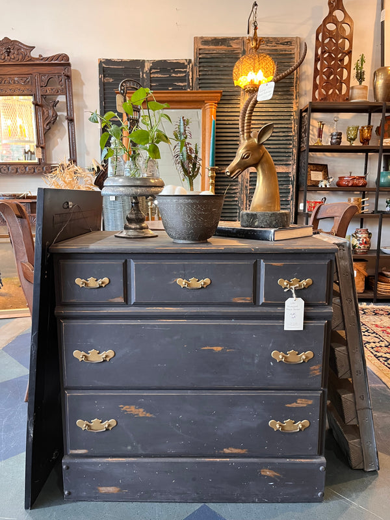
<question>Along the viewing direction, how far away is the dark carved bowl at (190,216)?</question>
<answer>4.8 feet.</answer>
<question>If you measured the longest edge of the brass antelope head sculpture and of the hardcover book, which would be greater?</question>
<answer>The brass antelope head sculpture.</answer>
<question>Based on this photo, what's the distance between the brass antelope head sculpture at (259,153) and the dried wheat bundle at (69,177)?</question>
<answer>3.2 feet.</answer>
